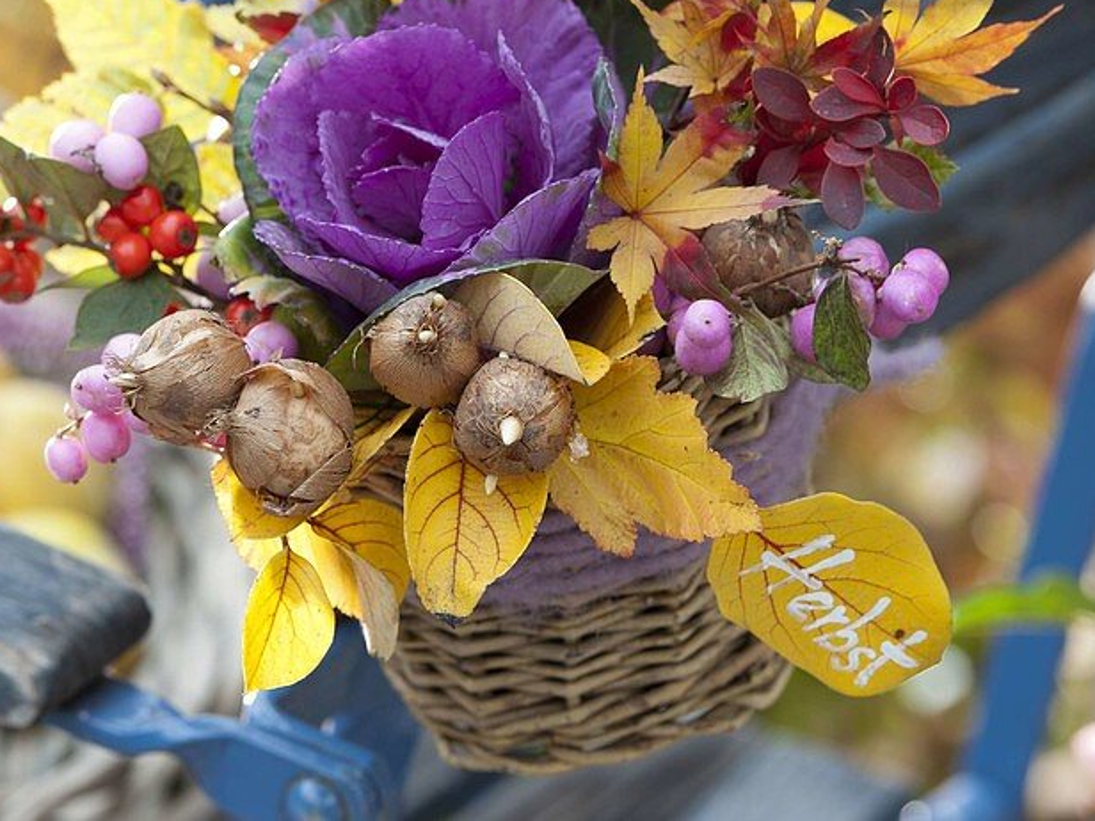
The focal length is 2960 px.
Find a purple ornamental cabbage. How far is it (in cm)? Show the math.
Pixel: (434, 141)
Opposite edges: (258, 235), (599, 43)
Size in the image = sqrt((599 - 258)^2 + (235 - 43)^2) = 391 px
Physical size: about 10.7 cm
Depth = focal length * physical size / size in the image = 2960 * 10.7 / 391 = 81.0 cm
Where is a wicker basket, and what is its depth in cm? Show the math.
Pixel: (592, 642)
Opposite edges: (432, 731), (804, 482)
Size in the image = sqrt((804 - 432)^2 + (731 - 482)^2) = 448 px
Physical size: about 13.4 cm
Depth = focal length * physical size / size in the image = 2960 * 13.4 / 448 = 88.5 cm
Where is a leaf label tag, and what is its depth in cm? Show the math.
Pixel: (836, 590)
Opposite edges: (715, 542), (946, 638)
Size in the image = sqrt((946 - 715)^2 + (638 - 542)^2) = 250 px
Physical size: about 7.0 cm
Depth = focal length * physical size / size in the image = 2960 * 7.0 / 250 = 82.9 cm
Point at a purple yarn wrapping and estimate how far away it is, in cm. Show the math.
Pixel: (665, 555)
Opposite edges: (486, 606), (939, 349)
Size in the image = sqrt((939 - 486)^2 + (606 - 349)^2) = 521 px
Physical size: about 15.2 cm
Depth = focal length * physical size / size in the image = 2960 * 15.2 / 521 = 86.4 cm
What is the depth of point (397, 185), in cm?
80.8
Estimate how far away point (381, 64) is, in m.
0.81
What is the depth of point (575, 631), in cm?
86.3
